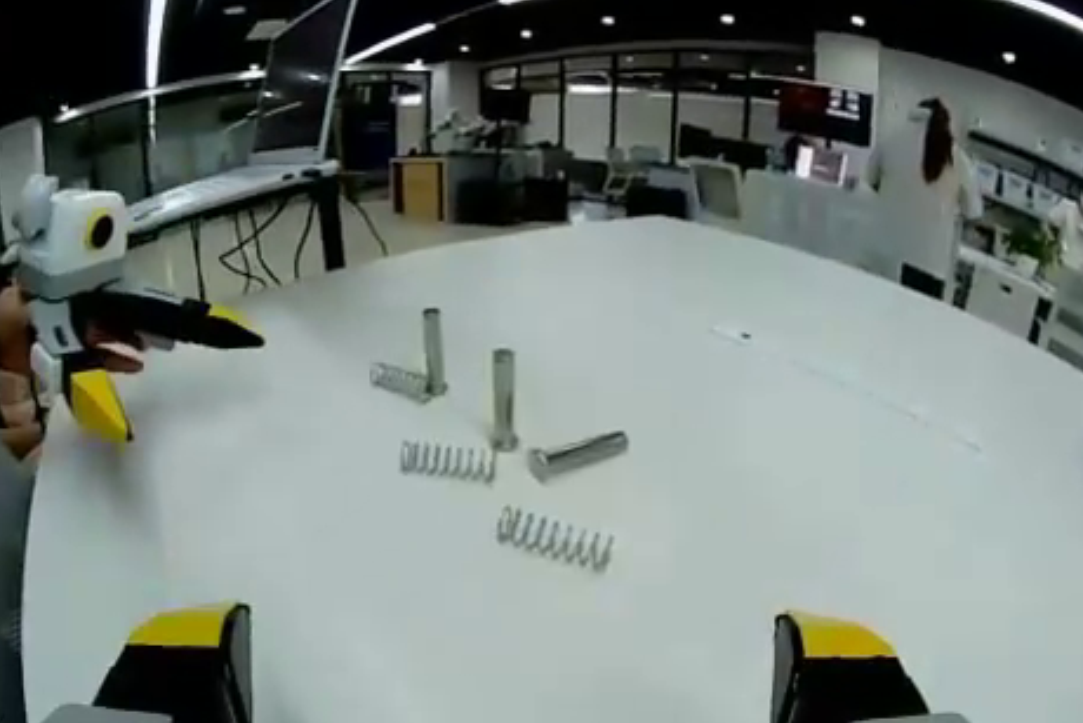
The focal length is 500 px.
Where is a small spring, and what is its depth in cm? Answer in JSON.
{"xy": [432, 460], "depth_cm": 27.6}
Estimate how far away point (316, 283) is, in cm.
58.9
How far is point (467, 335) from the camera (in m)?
0.431
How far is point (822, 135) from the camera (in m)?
2.342
